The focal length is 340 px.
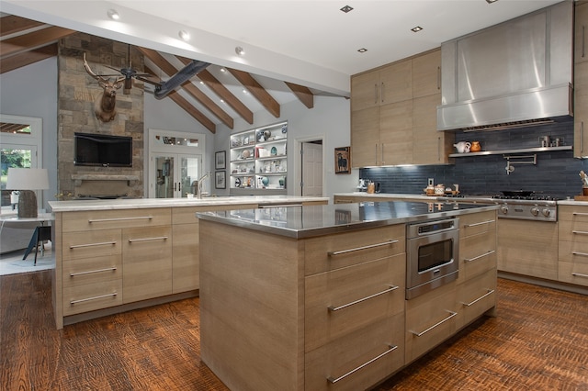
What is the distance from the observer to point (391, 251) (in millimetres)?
1672

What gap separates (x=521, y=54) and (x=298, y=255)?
4.05 meters

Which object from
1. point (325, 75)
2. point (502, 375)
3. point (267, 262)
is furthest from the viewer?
point (325, 75)

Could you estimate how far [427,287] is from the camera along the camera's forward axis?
188 cm

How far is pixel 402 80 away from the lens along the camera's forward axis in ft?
16.8

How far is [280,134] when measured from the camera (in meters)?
8.30

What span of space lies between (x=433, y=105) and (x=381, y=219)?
12.4 feet

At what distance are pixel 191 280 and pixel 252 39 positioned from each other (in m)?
3.17

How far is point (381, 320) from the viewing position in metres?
1.63

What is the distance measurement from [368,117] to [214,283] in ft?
14.8

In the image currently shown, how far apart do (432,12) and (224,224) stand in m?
3.51

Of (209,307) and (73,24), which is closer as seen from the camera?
(209,307)

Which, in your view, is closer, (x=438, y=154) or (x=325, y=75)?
(x=438, y=154)

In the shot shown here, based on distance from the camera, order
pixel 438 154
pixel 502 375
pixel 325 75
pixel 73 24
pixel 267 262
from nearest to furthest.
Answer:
1. pixel 267 262
2. pixel 502 375
3. pixel 73 24
4. pixel 438 154
5. pixel 325 75

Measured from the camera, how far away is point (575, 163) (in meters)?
3.73

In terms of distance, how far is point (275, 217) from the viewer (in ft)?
5.57

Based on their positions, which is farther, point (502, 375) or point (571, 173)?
point (571, 173)

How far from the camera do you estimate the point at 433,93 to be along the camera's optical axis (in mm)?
4746

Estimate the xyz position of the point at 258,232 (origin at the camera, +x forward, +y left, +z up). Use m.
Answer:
(1.48, 0.16, -0.16)

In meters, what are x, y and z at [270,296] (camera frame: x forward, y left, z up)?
(1.41, 0.10, -0.42)

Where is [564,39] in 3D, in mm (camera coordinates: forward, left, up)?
(3492, -2816, 1621)

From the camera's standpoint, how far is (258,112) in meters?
8.94

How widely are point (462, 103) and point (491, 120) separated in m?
0.45
